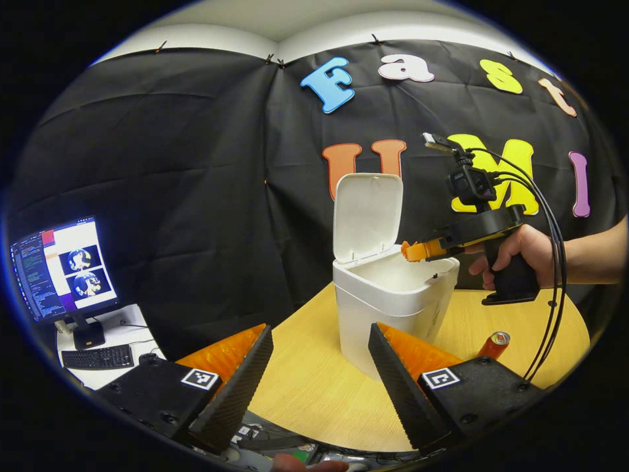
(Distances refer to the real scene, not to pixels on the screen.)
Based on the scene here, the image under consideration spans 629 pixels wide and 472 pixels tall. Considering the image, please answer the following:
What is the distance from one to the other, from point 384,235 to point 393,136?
0.452m

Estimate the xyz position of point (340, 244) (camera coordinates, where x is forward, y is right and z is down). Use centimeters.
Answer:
(40.0, 5.0, 1.9)

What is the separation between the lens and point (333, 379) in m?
0.376

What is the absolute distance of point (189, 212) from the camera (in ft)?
2.296

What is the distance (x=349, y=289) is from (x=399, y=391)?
0.292 meters

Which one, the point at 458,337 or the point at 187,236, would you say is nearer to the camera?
the point at 458,337

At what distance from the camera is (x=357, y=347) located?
385mm

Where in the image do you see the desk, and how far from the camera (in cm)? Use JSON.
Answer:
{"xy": [314, 387], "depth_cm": 35.9}

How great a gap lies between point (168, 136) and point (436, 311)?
998mm

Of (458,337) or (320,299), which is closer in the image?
(458,337)

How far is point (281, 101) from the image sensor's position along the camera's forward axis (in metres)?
0.768

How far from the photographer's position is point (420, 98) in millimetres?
536

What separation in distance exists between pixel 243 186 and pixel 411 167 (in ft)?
2.124

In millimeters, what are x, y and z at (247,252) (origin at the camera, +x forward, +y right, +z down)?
(866, -289, 80)

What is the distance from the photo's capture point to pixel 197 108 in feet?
1.957

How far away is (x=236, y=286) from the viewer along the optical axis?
2.809 feet

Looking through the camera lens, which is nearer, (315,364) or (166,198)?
(315,364)

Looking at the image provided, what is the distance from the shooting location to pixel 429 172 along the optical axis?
0.595 m
